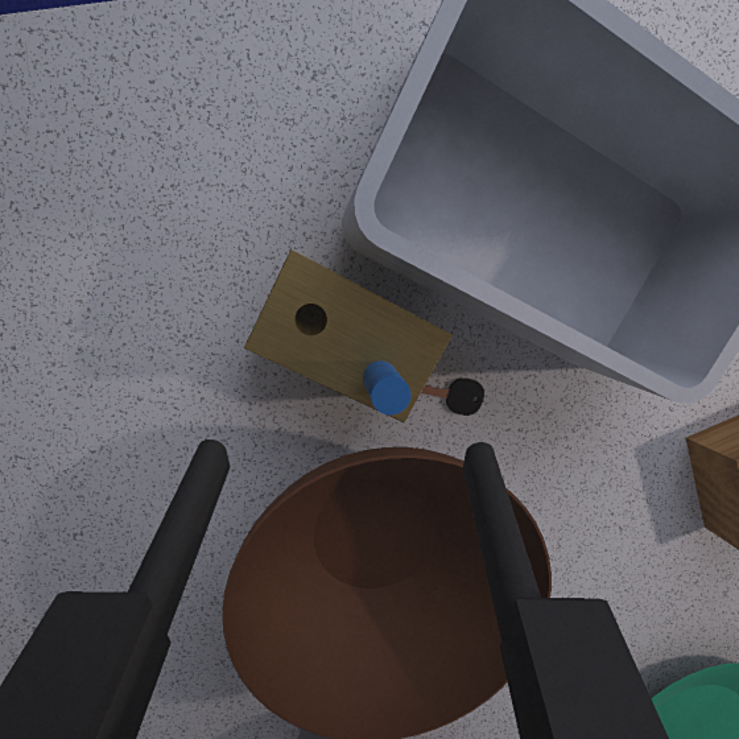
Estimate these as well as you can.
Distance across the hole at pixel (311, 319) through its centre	0.015 metres
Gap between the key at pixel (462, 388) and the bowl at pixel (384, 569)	0.039 metres
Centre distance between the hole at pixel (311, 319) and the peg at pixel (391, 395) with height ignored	0.045 metres
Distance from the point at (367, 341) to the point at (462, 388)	0.096 metres
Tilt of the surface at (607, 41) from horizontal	90°
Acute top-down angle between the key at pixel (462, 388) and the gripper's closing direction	13°
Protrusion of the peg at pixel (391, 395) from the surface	0.033 metres
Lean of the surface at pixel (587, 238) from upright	90°
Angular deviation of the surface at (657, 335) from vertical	0°
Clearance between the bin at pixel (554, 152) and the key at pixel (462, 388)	0.038 metres
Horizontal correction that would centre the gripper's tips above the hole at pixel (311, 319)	0.035 metres
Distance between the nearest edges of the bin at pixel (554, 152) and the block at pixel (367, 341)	0.017 metres
